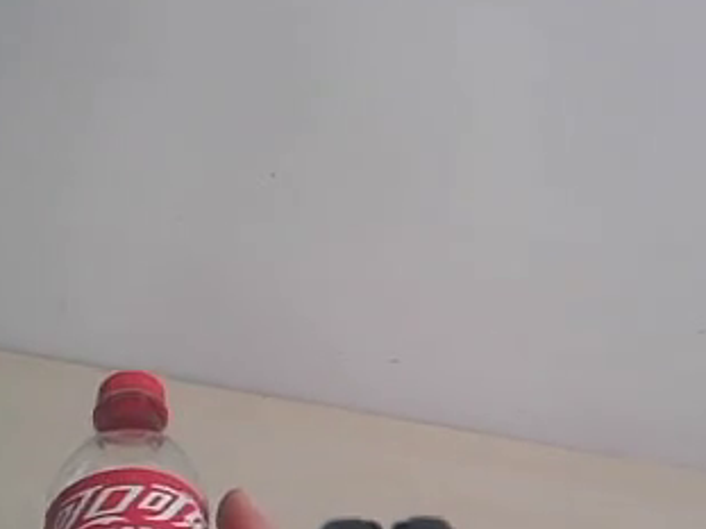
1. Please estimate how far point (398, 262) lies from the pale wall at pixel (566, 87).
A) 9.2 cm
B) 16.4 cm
B)
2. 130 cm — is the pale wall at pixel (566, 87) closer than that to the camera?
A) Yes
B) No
A)
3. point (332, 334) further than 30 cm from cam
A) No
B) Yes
B)
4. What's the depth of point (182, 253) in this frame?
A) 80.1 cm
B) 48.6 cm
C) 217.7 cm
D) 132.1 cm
A)
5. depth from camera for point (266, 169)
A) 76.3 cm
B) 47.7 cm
A)
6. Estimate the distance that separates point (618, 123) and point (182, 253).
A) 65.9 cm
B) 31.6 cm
B)
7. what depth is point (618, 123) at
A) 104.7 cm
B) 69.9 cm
B)
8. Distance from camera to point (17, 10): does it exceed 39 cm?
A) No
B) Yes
B)
